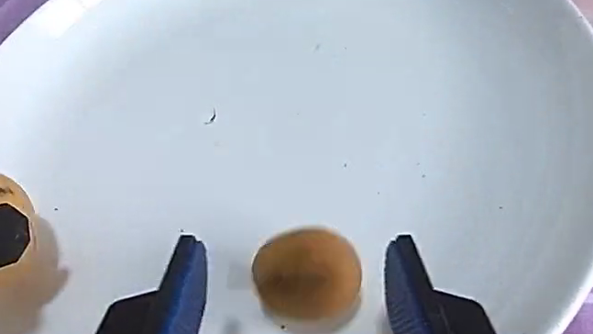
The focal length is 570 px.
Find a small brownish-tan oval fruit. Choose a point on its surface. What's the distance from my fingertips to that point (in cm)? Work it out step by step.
Where the fingertips would meet: pixel (298, 270), depth ≈ 12.9 cm
Small brownish-tan oval fruit: pixel (308, 276), depth ≈ 14.7 cm
Ahead = object depth − fingertip depth = 14.7 − 12.9 = 1.8 cm
Right of the fingertips ≈ 0.3 cm
Down from the fingertips ≈ 0.7 cm
Straight-line distance = √(ahead² + right² + down²) = √(1.8² + 0.3² + 0.7²) = 2.0 cm
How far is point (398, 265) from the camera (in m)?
0.11
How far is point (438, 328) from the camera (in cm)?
8.6
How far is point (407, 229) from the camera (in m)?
0.18
